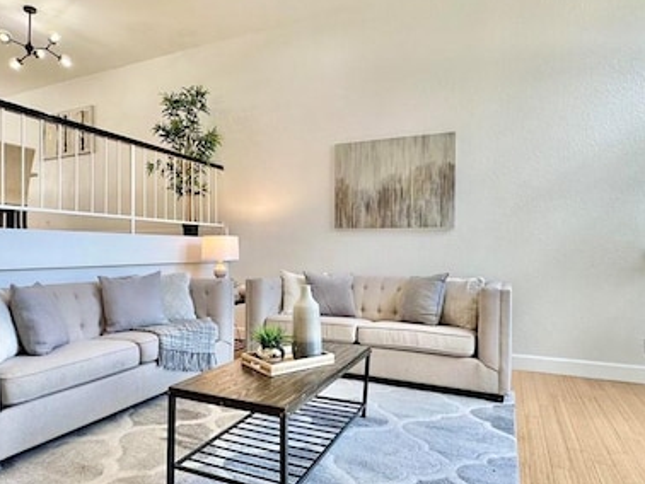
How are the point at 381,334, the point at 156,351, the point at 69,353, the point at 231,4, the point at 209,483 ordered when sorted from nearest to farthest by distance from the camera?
the point at 209,483 < the point at 69,353 < the point at 156,351 < the point at 381,334 < the point at 231,4

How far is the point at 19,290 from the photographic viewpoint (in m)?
2.49

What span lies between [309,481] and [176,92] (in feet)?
17.0

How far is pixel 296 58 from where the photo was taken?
5098mm

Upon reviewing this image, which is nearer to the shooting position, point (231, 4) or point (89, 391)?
point (89, 391)

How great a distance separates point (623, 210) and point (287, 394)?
3.40m

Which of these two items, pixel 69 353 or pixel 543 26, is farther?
pixel 543 26

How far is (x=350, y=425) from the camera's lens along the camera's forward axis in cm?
270

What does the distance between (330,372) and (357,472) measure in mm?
472

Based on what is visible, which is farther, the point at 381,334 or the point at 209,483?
the point at 381,334

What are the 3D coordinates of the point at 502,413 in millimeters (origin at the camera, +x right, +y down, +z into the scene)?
(1156, 1118, 3033)

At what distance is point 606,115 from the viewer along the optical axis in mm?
3966

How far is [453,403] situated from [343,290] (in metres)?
1.32

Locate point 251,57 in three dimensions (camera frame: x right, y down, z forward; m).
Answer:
(-0.85, -2.16, 5.33)

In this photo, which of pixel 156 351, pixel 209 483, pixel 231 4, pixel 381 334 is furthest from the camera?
pixel 231 4

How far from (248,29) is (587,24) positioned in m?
3.37

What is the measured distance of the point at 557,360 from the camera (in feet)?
13.3

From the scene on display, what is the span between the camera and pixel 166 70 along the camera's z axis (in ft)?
19.3

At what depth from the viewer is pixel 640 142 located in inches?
152

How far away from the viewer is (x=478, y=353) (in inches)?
132

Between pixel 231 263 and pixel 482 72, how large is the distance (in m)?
3.35

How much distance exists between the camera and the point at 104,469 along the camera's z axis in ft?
6.75

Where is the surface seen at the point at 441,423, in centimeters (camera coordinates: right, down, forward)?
(71, 111, 281)
